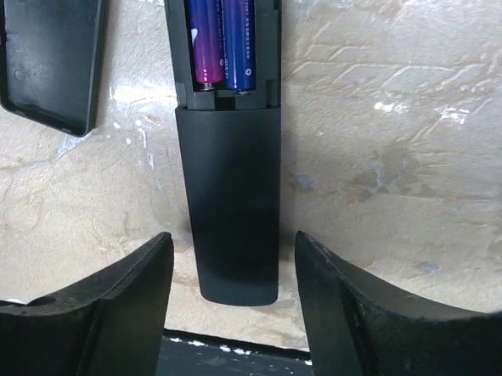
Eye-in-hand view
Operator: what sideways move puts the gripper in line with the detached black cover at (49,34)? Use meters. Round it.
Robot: 0.07 meters to the left.
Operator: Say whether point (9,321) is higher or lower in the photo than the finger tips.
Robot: Lower.
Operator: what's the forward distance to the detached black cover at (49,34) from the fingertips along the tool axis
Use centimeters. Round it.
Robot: 4 centimeters.
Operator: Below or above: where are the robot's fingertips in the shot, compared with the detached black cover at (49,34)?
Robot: Below.
